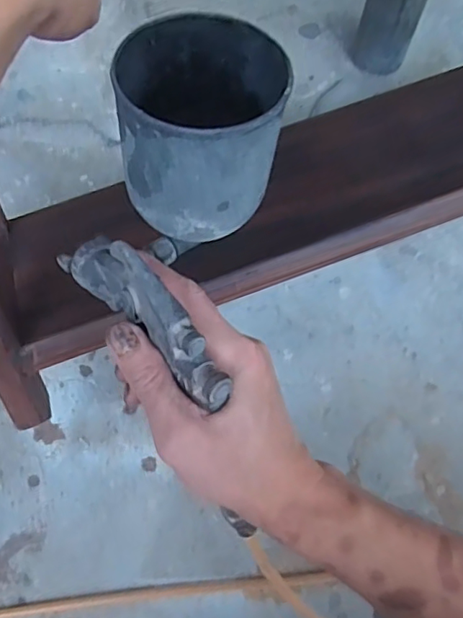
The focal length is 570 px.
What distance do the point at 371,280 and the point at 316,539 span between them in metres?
0.426

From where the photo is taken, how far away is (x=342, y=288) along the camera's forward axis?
0.671 meters

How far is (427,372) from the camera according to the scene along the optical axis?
64.0 centimetres

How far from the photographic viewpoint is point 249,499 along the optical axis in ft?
0.951

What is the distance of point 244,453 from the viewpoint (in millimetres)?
286

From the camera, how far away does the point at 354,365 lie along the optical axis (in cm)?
64.0

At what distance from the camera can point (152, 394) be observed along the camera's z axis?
0.941 feet

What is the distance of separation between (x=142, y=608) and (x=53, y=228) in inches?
15.37

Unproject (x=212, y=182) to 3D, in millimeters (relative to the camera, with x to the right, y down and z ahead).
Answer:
(-9, -57, 258)

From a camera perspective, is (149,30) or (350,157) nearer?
(149,30)

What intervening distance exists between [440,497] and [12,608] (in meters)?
0.441

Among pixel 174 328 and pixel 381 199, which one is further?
pixel 381 199

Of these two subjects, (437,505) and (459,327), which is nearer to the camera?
(437,505)

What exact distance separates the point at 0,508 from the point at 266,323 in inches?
13.64

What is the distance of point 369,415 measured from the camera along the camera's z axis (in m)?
0.620

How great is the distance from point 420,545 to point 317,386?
34.2 centimetres

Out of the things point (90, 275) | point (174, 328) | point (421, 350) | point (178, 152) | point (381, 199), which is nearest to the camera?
point (178, 152)

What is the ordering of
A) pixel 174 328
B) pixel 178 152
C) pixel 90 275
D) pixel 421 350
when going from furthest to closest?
pixel 421 350 → pixel 90 275 → pixel 174 328 → pixel 178 152

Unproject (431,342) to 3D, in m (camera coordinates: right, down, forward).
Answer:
(0.221, 0.038, 0.654)

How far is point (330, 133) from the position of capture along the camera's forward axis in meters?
0.611

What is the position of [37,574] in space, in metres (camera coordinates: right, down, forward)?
(-0.195, 0.266, 0.557)

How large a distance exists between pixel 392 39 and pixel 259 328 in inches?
15.39

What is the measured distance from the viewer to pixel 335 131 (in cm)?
61.2
